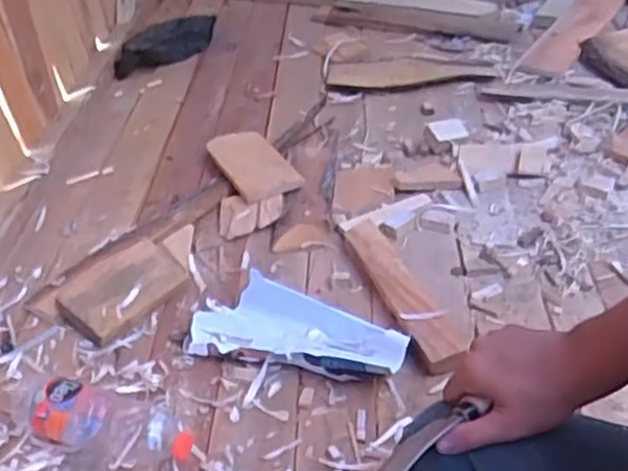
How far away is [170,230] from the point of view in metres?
1.052

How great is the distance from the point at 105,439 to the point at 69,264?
36.6 cm

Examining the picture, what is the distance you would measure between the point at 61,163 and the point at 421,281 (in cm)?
67.7

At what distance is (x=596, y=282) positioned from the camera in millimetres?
956

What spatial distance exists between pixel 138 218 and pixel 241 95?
459 millimetres

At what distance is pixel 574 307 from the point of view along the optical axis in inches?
36.86

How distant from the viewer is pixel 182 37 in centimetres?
161.8

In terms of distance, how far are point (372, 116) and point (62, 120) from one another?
0.591 metres

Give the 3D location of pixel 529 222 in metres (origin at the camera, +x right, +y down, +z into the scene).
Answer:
(0.316, -0.018, 1.066)

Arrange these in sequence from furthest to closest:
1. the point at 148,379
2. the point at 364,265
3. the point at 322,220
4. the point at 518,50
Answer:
the point at 518,50 > the point at 322,220 > the point at 364,265 > the point at 148,379

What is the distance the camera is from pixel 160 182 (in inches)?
48.45

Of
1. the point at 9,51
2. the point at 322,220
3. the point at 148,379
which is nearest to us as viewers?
the point at 148,379

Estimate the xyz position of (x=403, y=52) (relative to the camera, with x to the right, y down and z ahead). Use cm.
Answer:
(19.5, -39.6, 157.9)

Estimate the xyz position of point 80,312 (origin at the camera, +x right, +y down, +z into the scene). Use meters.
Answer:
(-0.294, 0.098, 0.928)

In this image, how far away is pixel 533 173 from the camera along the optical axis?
1.145 metres

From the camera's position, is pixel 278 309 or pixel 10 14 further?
pixel 10 14

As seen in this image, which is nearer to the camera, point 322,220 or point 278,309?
point 278,309

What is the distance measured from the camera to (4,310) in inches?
38.24

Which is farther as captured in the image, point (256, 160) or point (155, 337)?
point (256, 160)

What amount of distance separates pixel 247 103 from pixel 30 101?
0.403m

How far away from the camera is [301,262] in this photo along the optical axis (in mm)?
1033

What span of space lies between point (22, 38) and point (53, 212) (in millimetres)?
354

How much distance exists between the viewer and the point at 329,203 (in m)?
1.128
